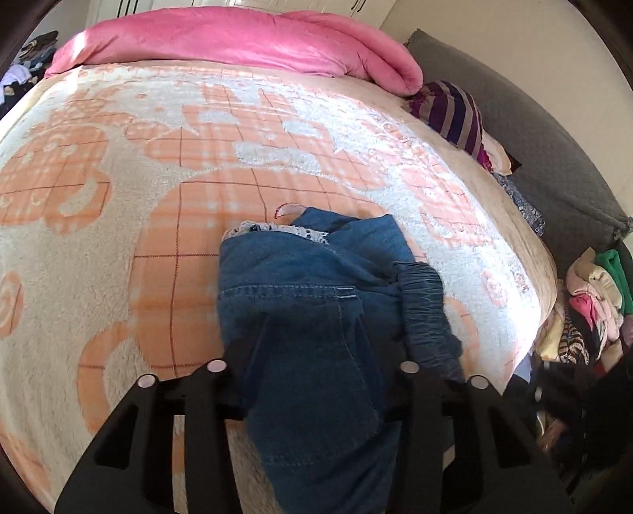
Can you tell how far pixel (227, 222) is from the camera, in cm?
19.3 cm
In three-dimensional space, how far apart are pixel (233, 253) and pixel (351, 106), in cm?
54.8 cm
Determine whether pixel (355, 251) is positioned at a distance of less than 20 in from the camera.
Yes
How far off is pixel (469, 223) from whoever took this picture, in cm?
38.9 cm
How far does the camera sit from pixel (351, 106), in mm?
514 mm
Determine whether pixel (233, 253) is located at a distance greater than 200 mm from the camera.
No
